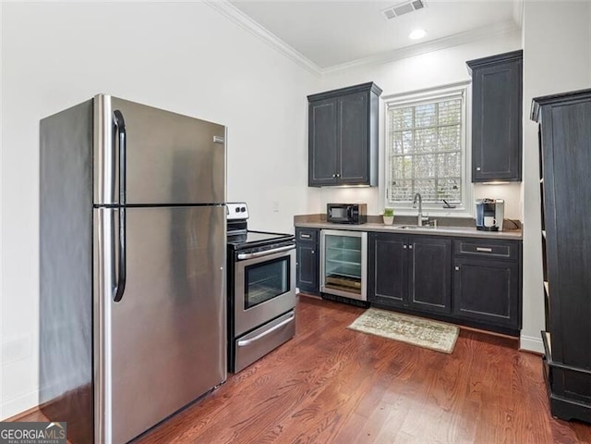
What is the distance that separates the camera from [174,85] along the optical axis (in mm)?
2678

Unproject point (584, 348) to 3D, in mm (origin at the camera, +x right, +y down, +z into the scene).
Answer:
(1625, 710, 1819)

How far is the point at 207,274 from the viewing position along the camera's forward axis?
6.51 ft

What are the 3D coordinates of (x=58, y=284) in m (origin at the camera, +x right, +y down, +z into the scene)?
(-1.28, 0.34, 1.75)

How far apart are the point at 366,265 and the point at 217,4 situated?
9.93 ft

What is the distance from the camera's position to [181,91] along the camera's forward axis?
2732 millimetres

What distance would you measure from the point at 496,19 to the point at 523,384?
3.42m

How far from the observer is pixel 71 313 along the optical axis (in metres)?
1.65

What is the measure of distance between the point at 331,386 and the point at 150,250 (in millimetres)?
1468

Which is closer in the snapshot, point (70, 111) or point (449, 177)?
point (70, 111)

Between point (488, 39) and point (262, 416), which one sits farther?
point (488, 39)

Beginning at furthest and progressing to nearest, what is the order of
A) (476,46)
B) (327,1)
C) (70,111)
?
(476,46)
(327,1)
(70,111)

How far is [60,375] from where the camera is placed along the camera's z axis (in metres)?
1.74

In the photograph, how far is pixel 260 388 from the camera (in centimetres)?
215

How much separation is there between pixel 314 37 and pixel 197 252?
119 inches

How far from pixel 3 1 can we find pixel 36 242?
1337 mm

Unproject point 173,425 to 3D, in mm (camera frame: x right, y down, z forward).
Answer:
(-681, 1129, 1799)

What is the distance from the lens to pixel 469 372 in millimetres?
2359

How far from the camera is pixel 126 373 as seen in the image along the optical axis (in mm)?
1572

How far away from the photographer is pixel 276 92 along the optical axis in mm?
3877

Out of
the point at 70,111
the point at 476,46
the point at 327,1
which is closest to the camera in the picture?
the point at 70,111

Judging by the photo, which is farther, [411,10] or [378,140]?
[378,140]

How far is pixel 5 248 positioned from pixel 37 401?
3.09ft
